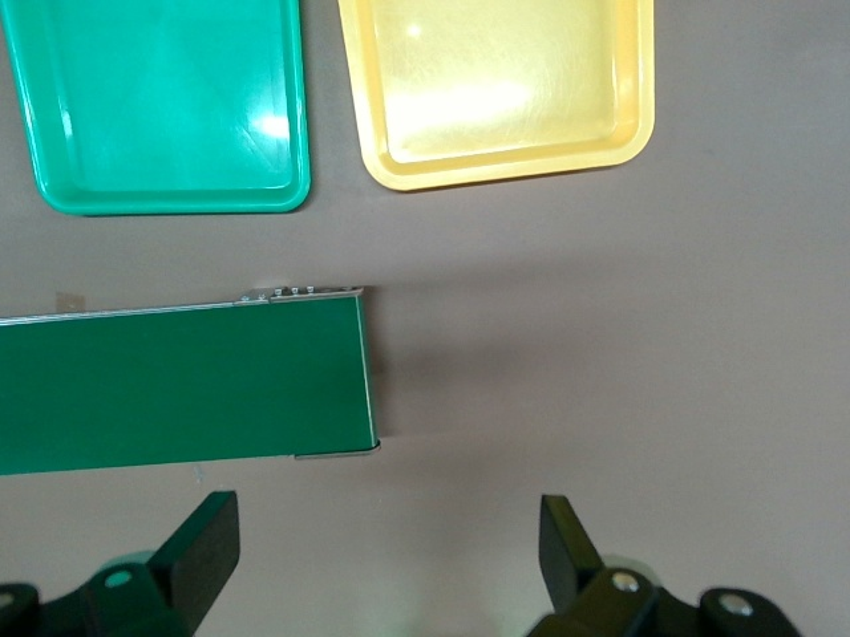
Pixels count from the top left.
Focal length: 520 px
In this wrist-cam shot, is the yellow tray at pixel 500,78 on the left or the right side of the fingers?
It's right for the yellow tray at pixel 500,78.
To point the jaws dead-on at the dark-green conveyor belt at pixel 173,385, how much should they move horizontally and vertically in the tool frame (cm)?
Shift 22.2 centimetres left and 3.6 centimetres down.
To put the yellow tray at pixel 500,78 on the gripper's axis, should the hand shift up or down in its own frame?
Go up.
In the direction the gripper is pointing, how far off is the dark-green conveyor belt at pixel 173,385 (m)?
Estimated 0.309 metres.
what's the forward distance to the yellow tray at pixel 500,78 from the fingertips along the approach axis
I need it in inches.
About 13.3 inches.
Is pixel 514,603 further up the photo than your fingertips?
No.
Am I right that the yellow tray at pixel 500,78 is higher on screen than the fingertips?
Yes.
